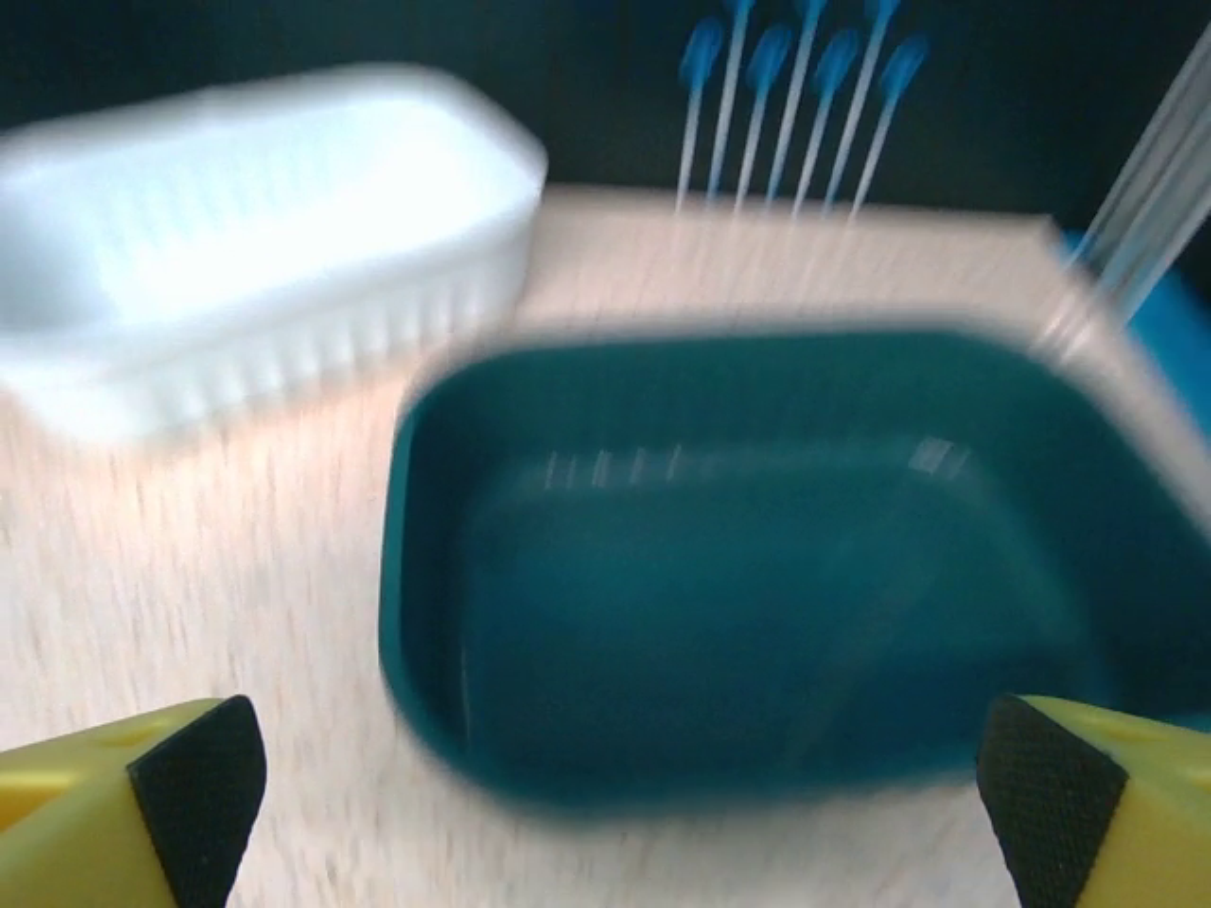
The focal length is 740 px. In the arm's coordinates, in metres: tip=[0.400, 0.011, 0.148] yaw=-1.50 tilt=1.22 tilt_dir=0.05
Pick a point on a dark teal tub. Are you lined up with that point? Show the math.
Dark teal tub: at (757, 568)
Where the gripper would land if lowered straight down: below the picture
Gap right in the picture ≈ 0.061 m
Gap up in the picture ≈ 0.120 m
Picture right, in the arm's axes = (cos(yaw), sin(yaw)) = (cos(-1.50), sin(-1.50)) = (0.071, -0.997)
Picture up, in the arm's axes = (-sin(yaw), cos(yaw)) = (0.997, 0.071)
Move = gap right · picture right + gap up · picture up = 0.061 · (0.071, -0.997) + 0.120 · (0.997, 0.071) = (0.124, -0.052) m
Goal = tip + move = (0.400, 0.011) + (0.124, -0.052) = (0.524, -0.041) m
Length of the move = √(0.124² + (-0.052)²) = 0.134 m
Lined up (within 0.02 m)? 0.134 ≥ 0.02, so no
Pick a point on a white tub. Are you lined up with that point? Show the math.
White tub: at (246, 227)
Where the gripper would land if lowered straight down: below the picture
Gap right in the picture ≈ -0.194 m
Gap up in the picture ≈ 0.330 m
Picture right, in the arm's axes = (cos(yaw), sin(yaw)) = (cos(-1.50), sin(-1.50)) = (0.071, -0.997)
Picture up, in the arm's axes = (-sin(yaw), cos(yaw)) = (0.997, 0.071)
Move = gap right · picture right + gap up · picture up = -0.194 · (0.071, -0.997) + 0.330 · (0.997, 0.071) = (0.315, 0.217) m
Goal = tip + move = (0.400, 0.011) + (0.315, 0.217) = (0.715, 0.228) m
Length of the move = √(0.315² + 0.217²) = 0.383 m
Lined up (within 0.02 m)? 0.383 ≥ 0.02, so no
